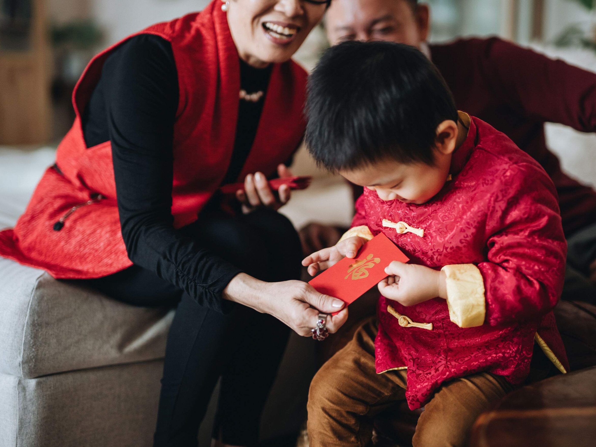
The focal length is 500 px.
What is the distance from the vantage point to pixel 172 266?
2.60 feet

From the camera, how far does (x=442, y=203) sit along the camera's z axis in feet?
2.30

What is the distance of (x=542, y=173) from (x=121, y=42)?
778 millimetres

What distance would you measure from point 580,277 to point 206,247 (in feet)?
2.54

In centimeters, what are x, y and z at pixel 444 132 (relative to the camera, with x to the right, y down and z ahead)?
(19, -12, 63)

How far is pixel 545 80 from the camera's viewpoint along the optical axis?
1149 millimetres

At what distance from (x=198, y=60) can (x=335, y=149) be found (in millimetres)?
464

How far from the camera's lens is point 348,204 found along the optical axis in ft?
6.14

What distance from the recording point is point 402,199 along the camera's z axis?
0.70m

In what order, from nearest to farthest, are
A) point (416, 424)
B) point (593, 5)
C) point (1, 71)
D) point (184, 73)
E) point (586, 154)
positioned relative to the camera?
1. point (416, 424)
2. point (184, 73)
3. point (586, 154)
4. point (593, 5)
5. point (1, 71)

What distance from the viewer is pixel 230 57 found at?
977 mm

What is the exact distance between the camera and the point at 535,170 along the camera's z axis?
2.18 feet

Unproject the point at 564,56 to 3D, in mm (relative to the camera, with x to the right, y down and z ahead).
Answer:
(910, -572, 1686)

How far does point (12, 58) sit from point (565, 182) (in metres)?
3.91

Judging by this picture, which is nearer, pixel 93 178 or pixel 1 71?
pixel 93 178

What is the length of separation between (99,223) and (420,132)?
0.64 metres

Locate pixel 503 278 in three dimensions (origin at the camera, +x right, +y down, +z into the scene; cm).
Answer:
(26, 7, 63)

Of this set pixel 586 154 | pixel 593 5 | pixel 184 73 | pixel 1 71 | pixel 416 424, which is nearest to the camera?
pixel 416 424

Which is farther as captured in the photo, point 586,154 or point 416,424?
point 586,154

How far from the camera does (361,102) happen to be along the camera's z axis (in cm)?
60

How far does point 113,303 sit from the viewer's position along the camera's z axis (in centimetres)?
98

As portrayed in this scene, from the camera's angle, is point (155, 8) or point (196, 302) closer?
point (196, 302)

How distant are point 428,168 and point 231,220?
1.41ft
